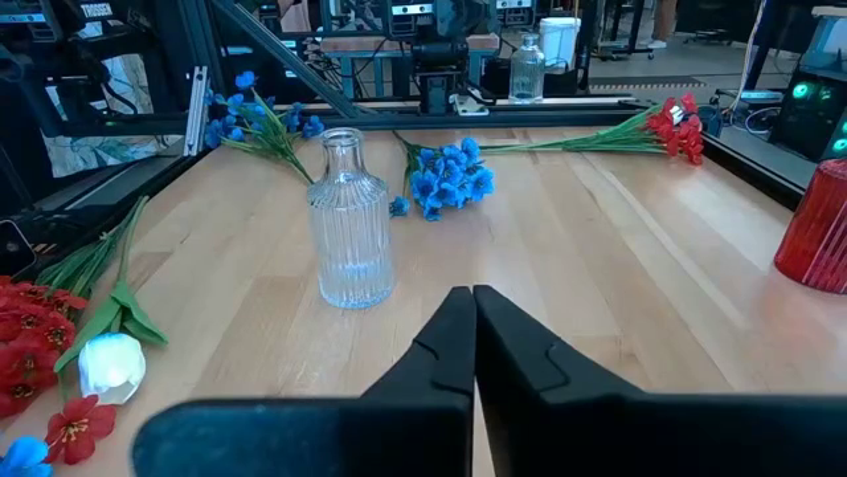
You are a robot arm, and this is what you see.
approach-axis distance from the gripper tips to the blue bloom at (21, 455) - 58mm
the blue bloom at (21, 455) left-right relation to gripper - left
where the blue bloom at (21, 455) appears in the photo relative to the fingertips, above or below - below
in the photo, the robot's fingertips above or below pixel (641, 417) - above
